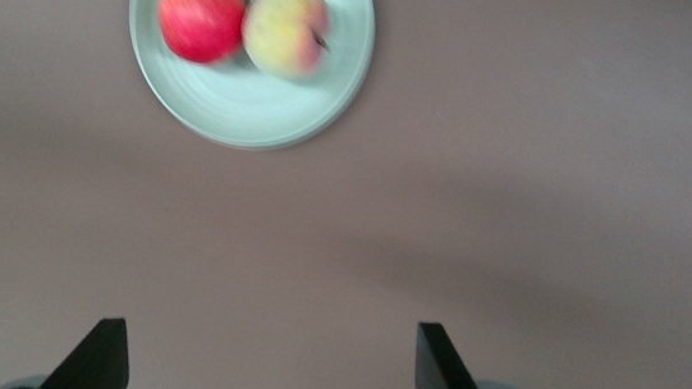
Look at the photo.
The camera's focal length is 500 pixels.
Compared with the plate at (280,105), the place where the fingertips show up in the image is lower.
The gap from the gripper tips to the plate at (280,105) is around 34.1 cm.
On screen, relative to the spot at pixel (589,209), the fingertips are lower.
